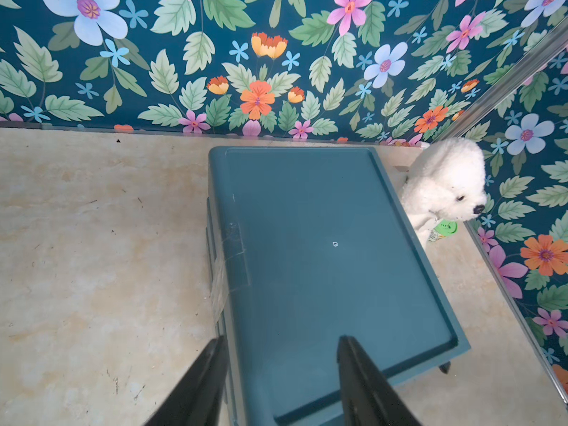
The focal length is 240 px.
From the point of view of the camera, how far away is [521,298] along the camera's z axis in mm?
593

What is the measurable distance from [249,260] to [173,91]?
39.5cm

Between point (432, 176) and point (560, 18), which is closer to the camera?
point (432, 176)

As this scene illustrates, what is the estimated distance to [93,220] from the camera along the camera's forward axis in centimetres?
37.2

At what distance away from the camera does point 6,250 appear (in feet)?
1.070

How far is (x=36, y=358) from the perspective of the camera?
11.23 inches

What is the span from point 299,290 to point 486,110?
0.752m

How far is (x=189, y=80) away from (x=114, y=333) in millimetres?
390

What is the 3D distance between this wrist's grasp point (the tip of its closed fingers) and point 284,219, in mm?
116

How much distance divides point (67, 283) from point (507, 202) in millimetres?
922

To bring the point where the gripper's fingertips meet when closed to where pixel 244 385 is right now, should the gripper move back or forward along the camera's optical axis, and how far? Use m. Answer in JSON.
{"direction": "forward", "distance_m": 0.048}

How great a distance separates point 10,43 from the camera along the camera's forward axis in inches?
13.05

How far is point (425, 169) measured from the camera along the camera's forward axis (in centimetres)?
37.9

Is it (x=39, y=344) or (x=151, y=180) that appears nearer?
(x=39, y=344)

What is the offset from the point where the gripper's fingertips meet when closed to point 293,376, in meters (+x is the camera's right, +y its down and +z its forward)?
(0.005, 0.046, 0.056)

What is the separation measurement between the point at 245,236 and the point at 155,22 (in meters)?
0.358

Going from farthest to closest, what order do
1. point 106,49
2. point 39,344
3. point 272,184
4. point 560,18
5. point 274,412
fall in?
point 560,18, point 106,49, point 39,344, point 272,184, point 274,412

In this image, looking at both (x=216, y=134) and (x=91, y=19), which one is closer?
(x=91, y=19)

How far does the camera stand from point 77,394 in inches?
11.06

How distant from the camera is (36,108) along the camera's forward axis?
40.6cm

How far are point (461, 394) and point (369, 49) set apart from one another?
2.007 feet

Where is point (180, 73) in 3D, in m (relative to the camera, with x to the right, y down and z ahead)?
(-0.179, -0.225, 0.414)

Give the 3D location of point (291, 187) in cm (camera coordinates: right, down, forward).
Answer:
(0.7, -2.2, 21.8)

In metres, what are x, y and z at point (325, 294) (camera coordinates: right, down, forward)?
(0.032, 0.059, 0.182)

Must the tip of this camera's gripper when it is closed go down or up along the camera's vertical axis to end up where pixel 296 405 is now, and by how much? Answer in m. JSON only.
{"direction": "down", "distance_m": 0.059}

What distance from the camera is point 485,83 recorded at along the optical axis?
59.2 centimetres

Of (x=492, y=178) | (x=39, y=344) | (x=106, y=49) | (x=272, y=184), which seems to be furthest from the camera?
(x=492, y=178)
